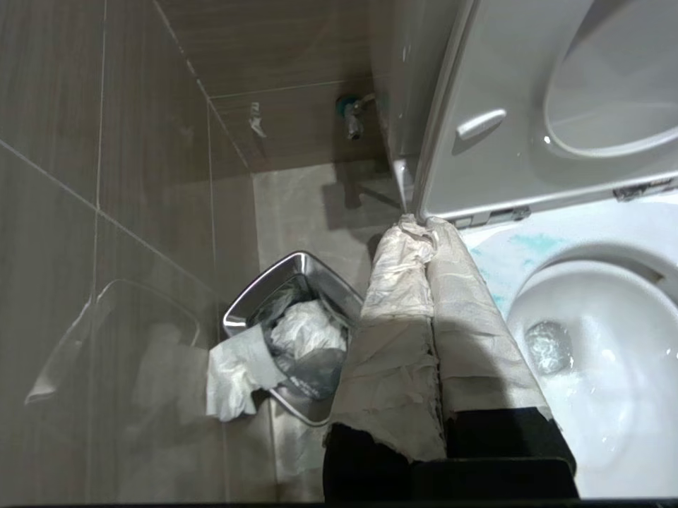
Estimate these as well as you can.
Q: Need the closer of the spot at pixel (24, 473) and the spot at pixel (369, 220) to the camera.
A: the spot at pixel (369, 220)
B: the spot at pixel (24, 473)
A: B
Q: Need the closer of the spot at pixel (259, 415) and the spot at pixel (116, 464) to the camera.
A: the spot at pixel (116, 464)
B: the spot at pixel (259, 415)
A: A
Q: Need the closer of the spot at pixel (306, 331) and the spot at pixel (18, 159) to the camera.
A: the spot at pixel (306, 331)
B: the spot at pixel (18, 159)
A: B
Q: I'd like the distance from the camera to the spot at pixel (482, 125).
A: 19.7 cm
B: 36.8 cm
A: B
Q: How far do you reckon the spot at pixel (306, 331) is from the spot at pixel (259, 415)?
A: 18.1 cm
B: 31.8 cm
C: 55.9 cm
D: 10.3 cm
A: A
